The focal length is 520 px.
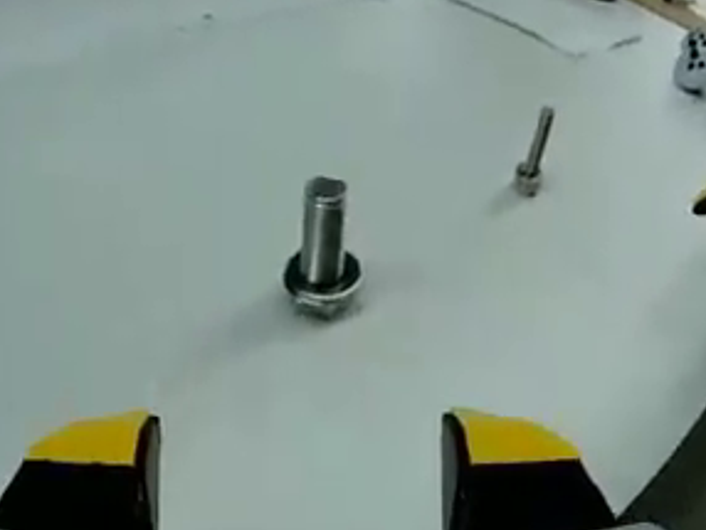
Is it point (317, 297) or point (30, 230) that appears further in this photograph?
point (30, 230)

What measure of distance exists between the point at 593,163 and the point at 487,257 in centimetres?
15.7

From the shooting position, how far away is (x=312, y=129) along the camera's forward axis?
0.374m

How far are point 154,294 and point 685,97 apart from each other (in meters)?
0.594

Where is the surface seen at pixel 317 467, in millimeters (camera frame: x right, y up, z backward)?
(-13, -82, -201)

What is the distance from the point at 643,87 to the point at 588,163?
23.0 cm

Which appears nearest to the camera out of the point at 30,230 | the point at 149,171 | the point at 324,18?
the point at 30,230

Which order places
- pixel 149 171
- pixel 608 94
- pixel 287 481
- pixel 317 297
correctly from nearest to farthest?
pixel 287 481 < pixel 317 297 < pixel 149 171 < pixel 608 94

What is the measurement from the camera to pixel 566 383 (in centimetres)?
23.7

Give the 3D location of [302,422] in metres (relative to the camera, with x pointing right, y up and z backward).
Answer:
(-0.020, -0.067, -0.215)

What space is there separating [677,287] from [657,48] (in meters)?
0.527

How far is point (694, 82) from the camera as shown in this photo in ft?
1.640

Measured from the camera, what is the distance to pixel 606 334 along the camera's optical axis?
10.22 inches

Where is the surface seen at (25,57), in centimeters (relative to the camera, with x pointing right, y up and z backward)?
(-34.7, 21.3, -44.4)

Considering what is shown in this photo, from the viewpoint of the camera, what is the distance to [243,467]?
0.646ft

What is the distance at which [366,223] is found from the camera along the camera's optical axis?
307 millimetres

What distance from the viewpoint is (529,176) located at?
0.332m

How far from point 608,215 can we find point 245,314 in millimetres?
250

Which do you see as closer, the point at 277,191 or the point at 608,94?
the point at 277,191

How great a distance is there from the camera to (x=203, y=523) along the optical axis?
178 millimetres

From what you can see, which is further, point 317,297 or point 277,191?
point 277,191

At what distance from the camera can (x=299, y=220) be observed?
0.992 ft

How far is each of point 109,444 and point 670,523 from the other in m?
0.228
